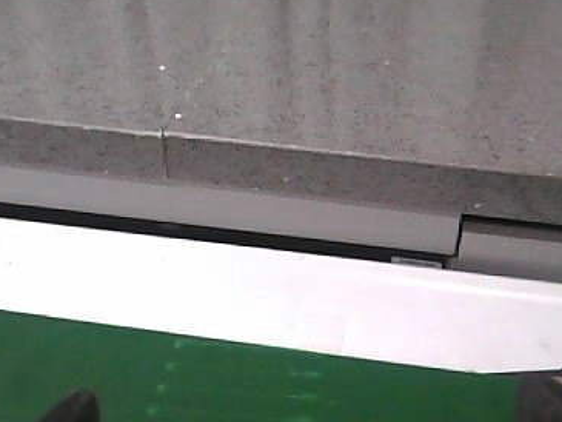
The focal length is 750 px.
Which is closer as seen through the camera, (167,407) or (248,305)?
(167,407)

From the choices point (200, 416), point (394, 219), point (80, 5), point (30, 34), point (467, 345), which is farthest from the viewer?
point (80, 5)

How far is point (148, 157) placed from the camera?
555 millimetres

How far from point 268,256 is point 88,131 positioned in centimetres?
16.1

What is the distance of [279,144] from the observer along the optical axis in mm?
532

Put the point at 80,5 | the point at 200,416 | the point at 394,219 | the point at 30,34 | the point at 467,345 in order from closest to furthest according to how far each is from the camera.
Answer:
the point at 200,416 → the point at 467,345 → the point at 394,219 → the point at 30,34 → the point at 80,5

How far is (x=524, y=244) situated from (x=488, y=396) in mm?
204

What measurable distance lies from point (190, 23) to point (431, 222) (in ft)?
1.011

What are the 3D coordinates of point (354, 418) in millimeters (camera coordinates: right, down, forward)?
(36, 102, 366)

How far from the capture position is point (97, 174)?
22.64 inches

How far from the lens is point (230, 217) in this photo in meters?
0.586

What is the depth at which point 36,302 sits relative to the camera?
53.7cm

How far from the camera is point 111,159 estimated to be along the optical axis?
1.845 ft

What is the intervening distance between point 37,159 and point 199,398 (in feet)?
0.909

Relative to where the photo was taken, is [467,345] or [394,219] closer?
[467,345]

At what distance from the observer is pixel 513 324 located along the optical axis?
517 mm

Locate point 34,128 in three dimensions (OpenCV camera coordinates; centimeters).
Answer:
(-17.8, -6.0, 55.9)

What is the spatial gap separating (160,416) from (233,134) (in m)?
0.234

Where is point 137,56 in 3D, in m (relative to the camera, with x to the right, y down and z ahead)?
(-0.121, -0.131, 0.649)

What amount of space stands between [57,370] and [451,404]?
203 mm

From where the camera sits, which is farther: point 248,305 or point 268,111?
point 268,111

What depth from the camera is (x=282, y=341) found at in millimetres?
504

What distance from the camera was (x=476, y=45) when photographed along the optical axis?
681 millimetres
